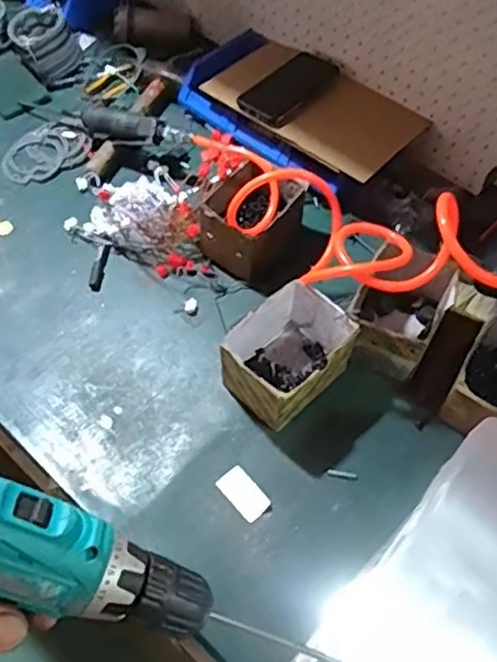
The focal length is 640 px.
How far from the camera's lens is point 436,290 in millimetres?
881

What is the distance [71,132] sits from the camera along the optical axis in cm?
110.6

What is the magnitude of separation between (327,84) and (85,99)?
0.435 meters

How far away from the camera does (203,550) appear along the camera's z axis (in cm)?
72.6

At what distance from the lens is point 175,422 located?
81.8 cm

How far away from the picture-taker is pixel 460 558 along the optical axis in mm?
520

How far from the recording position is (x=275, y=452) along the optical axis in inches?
31.22

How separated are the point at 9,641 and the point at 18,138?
947 millimetres

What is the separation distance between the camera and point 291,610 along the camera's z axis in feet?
2.262

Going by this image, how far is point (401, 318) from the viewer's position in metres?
0.908

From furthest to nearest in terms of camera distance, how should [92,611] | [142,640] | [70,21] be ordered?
[142,640], [70,21], [92,611]

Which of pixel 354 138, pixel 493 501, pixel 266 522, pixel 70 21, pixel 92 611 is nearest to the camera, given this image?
pixel 92 611

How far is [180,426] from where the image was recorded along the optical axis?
2.675ft

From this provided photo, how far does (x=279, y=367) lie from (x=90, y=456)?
0.876 feet

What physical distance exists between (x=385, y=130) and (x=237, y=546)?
2.085ft

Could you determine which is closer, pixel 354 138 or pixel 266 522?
pixel 266 522

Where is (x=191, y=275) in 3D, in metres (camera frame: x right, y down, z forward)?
(-0.083, -0.081, 0.942)

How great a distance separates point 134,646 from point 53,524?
120.0 centimetres

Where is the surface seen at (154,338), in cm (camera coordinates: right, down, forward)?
(-12.8, 1.1, 88.9)

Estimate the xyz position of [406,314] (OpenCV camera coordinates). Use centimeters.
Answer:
(22.3, -2.3, 90.4)

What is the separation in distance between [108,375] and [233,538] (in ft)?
0.894

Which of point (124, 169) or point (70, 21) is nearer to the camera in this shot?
point (124, 169)

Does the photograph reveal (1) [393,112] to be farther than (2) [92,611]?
Yes
